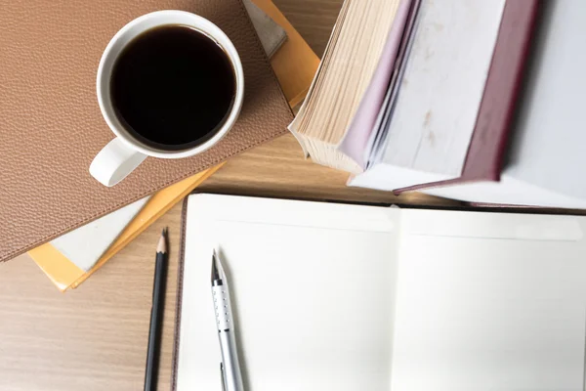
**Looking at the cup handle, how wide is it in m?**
0.020 meters.

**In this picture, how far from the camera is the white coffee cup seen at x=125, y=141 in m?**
0.392 meters.

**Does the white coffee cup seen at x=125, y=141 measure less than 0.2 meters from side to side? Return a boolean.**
True

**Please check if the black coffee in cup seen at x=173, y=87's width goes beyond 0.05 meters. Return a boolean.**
True

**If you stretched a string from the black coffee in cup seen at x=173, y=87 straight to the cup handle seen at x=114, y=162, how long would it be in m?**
0.066 meters.

